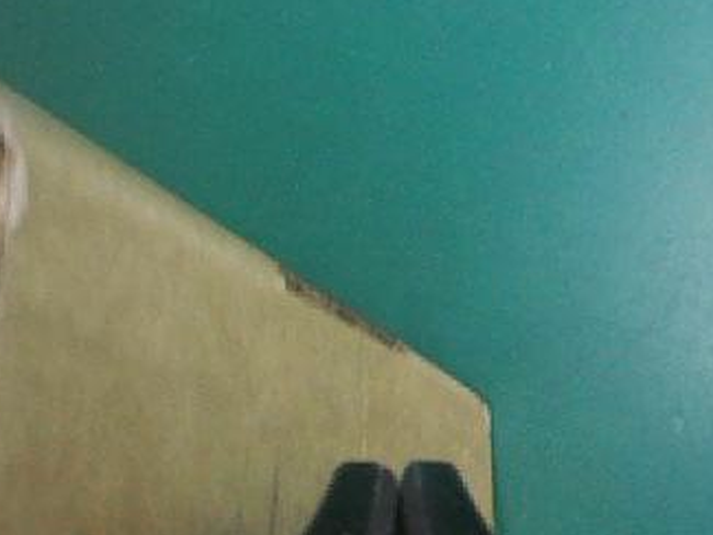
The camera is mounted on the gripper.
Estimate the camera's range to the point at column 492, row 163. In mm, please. Approx. 272 mm
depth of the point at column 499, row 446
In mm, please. Approx. 261 mm
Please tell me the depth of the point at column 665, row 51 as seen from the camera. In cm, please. Approx. 25.6 cm
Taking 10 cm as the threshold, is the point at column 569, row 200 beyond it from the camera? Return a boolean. True
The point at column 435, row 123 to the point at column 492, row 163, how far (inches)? Approx. 0.8 in
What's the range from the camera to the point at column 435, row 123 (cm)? Approx. 28.0 cm
